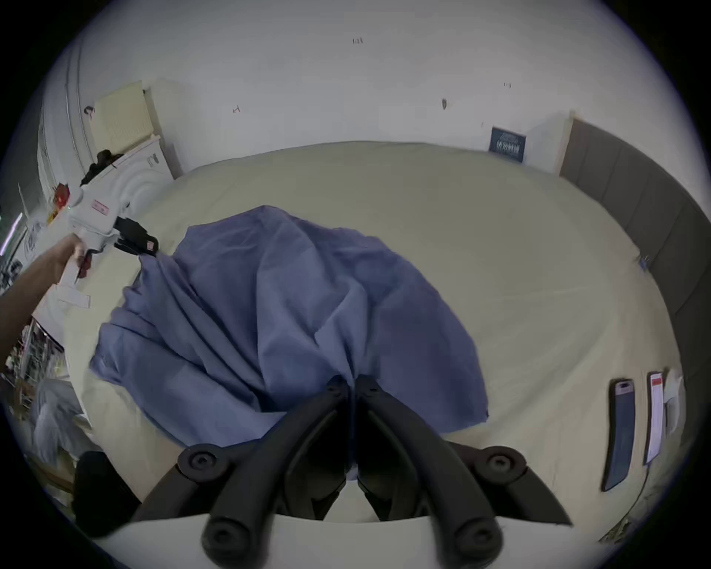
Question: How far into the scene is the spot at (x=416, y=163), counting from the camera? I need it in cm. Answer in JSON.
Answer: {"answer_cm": 50.4}

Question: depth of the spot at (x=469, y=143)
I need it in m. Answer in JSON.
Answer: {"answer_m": 0.689}

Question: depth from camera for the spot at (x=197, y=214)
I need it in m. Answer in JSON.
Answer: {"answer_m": 0.422}

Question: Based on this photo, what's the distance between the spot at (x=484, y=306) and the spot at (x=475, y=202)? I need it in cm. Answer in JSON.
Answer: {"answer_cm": 25.3}

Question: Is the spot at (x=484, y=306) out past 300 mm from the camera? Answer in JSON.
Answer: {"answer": false}

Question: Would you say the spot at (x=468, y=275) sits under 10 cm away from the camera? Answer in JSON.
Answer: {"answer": false}

